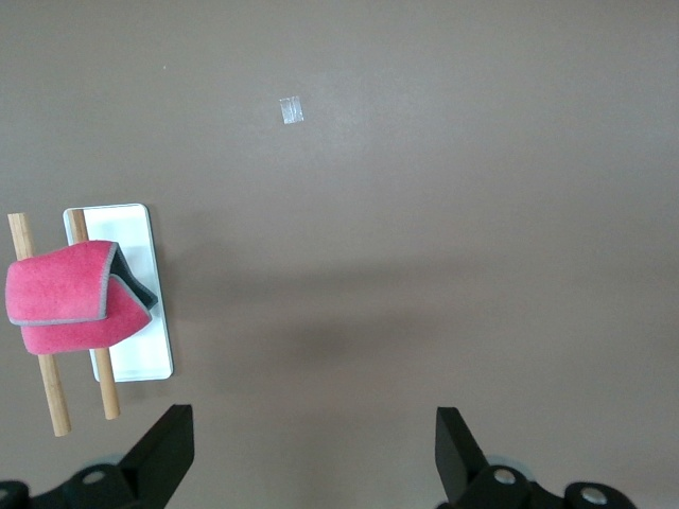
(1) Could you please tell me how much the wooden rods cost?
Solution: I'm sorry, but the photo can't tell me their price.
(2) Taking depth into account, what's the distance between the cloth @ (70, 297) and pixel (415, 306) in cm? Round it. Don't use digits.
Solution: forty centimetres
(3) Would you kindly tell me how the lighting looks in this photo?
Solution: Soft and somewhat dim, with blurry shadows.
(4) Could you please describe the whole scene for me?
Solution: A pink cloth with grey edging is draped over two wooden rods, which lie partly over a white rectangular object with rounded corners on the left side of a plain grey-brown surface. A small piece of shiny, clear-looking material sits alone near the top. Two black gripper fingers reach in from the bottom edge.
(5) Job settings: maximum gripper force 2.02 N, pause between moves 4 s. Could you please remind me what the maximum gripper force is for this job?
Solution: 2.02 N
